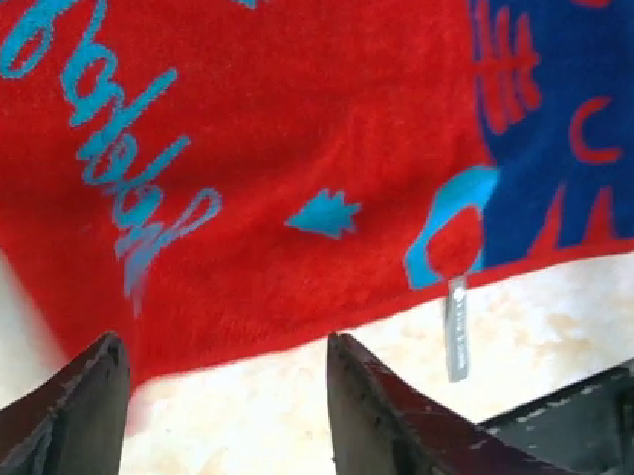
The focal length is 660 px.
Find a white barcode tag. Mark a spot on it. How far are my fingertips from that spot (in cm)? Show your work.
Where the fingertips would meet: pixel (226, 350), depth ≈ 14.9 cm
White barcode tag: pixel (456, 303), depth ≈ 36.9 cm
Ahead = object depth - fingertip depth = 36.9 - 14.9 = 22.0 cm
Right of the fingertips ≈ 12.9 cm
Down from the fingertips ≈ 0.2 cm
Distance = sqrt(ahead^2 + right^2 + down^2) = sqrt(22.0^2 + 12.9^2 + 0.2^2) = 25.5 cm
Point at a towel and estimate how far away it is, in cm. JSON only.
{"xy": [312, 104], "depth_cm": 30.8}
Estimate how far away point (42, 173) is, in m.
0.255
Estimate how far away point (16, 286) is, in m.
0.257
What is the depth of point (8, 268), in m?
0.255
